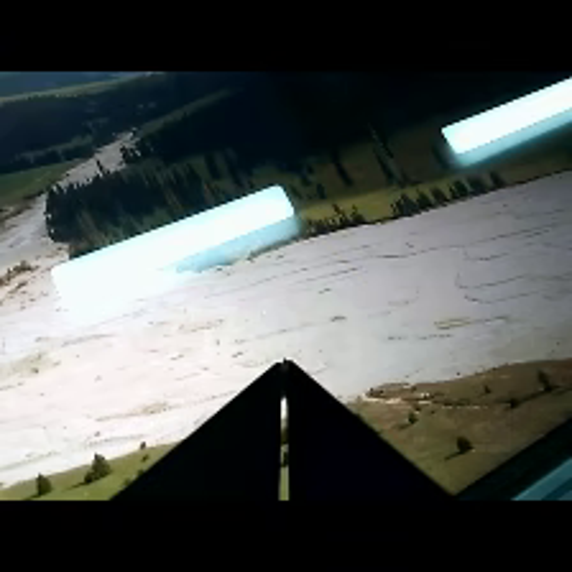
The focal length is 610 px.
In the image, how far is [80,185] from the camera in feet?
1.80

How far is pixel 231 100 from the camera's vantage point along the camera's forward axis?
1.981ft

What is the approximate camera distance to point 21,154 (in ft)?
1.79

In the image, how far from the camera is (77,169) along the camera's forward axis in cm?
55.2

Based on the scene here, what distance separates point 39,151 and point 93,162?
0.155 feet

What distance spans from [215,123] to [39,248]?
0.671 ft

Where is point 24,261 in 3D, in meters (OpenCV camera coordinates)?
(-0.204, -0.029, 0.517)

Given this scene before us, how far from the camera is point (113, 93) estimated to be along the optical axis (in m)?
0.58

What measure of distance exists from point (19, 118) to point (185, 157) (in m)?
0.15

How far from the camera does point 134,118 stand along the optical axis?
1.891 ft

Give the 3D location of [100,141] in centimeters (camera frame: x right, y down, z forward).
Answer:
(-15.2, -14.1, 56.2)

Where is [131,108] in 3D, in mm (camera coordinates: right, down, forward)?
(-128, -177, 579)

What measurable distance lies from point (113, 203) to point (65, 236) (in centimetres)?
5.2

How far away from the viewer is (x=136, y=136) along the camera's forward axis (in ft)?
1.88

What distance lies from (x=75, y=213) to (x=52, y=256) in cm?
4.5

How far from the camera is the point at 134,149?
1.865ft

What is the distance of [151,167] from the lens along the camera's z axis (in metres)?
0.57

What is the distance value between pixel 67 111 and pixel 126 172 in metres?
0.08
